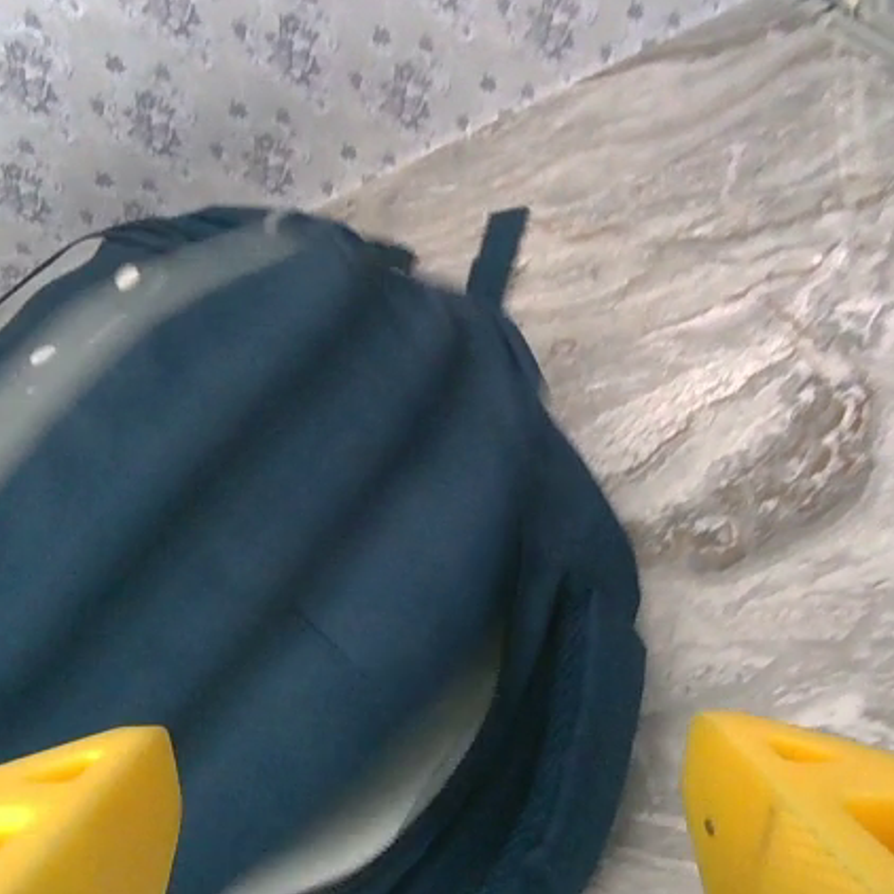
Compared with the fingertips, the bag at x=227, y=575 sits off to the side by 0.052m to the left.
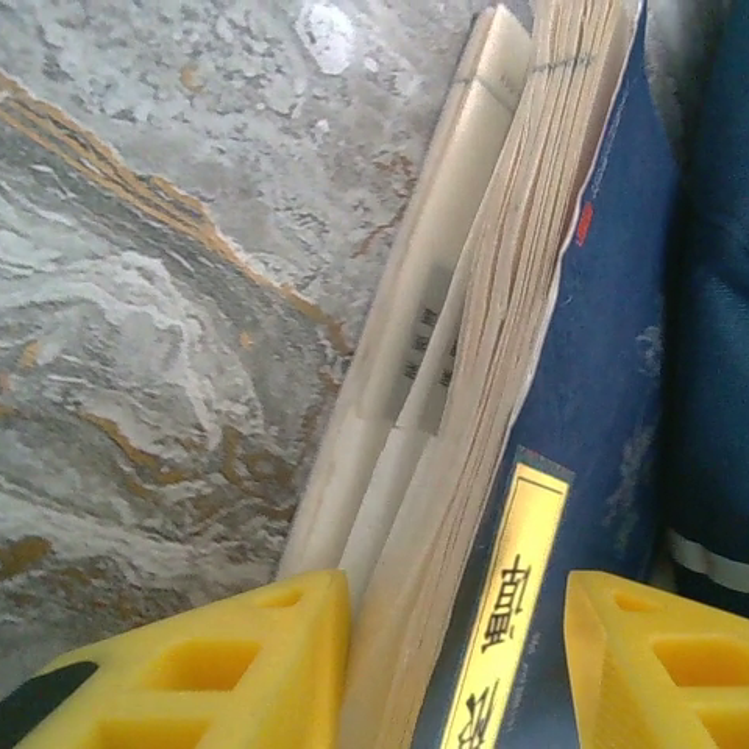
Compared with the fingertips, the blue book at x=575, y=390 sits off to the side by 0.023m to the right.
